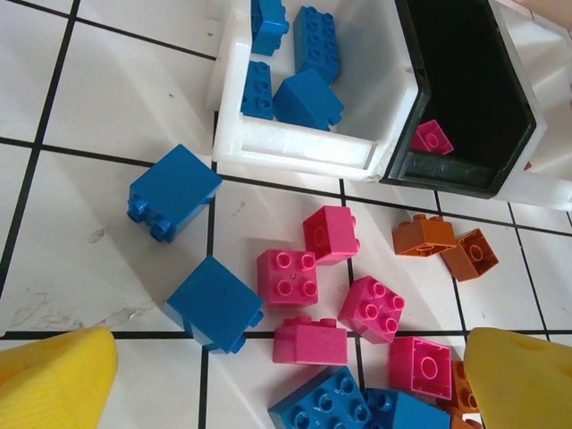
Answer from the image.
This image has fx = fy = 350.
**Question:** If this image were mirrored top-to-bottom, would the pink brick seen at <372, 308> then be to the right or left of the blue brick seen at <172, 192>?
**Answer:** Right

**Question:** Once the picture is rotated 180 degrees, which would have the larger top-origin y pixel value, the pink brick seen at <372, 308> or the blue lego seen at <328, 402>?
**Answer:** The pink brick

**Question:** Would light from a torch held at the pink brick seen at <372, 308> have to travel right or left across the picture to reach the blue brick seen at <172, 192>?
**Answer:** Left

